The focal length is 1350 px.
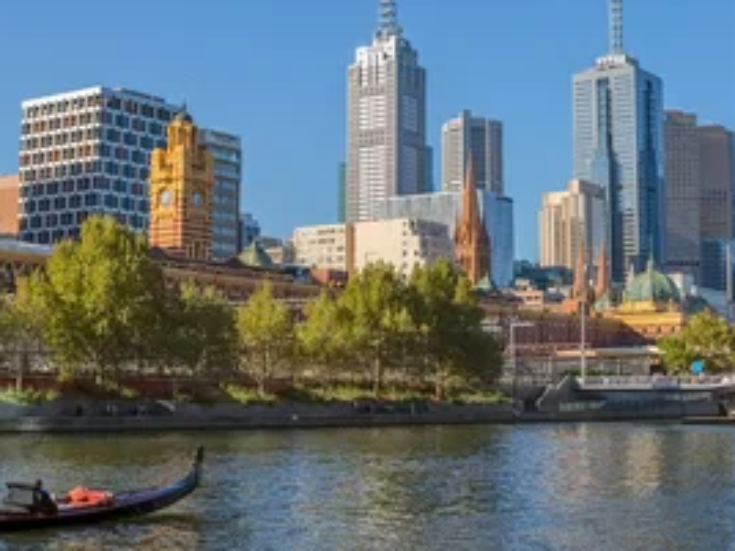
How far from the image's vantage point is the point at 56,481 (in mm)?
55407

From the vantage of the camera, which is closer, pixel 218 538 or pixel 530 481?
pixel 218 538

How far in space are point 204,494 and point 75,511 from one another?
1150 centimetres

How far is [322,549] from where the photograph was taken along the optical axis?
38.8 m

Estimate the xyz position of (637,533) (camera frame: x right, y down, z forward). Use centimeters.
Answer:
(875, 835, 4411)

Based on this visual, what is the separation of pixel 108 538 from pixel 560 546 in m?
13.4

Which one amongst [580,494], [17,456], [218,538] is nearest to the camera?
[218,538]

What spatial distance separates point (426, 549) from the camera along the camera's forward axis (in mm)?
39278

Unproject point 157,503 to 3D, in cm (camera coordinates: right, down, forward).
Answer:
(-673, 730, 4339)

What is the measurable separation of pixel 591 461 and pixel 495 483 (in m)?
18.0

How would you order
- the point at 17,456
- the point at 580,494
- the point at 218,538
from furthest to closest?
1. the point at 17,456
2. the point at 580,494
3. the point at 218,538

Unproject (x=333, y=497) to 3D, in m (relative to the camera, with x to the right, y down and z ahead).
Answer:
(-1.34, 8.64, 52.73)

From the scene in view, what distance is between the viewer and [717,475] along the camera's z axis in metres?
68.6

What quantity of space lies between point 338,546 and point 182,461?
2907cm

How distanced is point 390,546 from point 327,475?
23065 millimetres

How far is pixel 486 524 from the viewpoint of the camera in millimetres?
45577

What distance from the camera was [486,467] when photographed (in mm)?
70984

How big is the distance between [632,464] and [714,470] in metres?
5.06

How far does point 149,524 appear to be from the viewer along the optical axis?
42.7 m

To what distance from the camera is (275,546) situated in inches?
1539

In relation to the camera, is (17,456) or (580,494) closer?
(580,494)

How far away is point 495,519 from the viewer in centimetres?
4715
